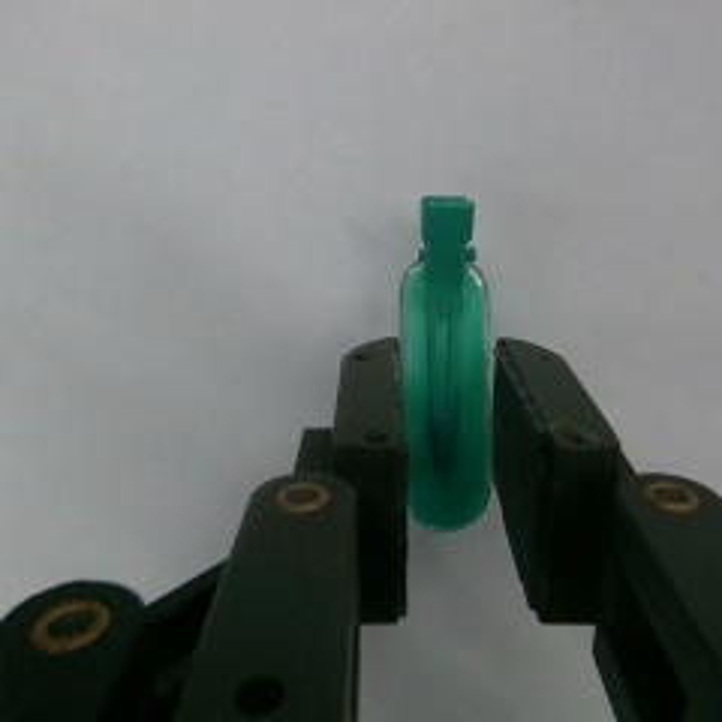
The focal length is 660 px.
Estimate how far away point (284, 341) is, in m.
0.125
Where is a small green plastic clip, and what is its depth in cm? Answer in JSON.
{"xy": [443, 287], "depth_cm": 9.5}
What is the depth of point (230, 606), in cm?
5.6
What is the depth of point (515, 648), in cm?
12.2
